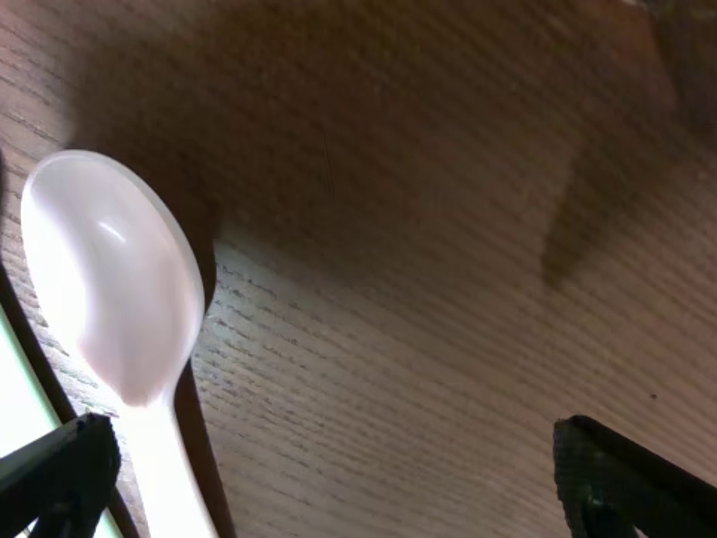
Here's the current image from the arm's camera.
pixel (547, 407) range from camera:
14 centimeters
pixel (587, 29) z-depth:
10 centimeters
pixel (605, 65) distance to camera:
10 centimeters
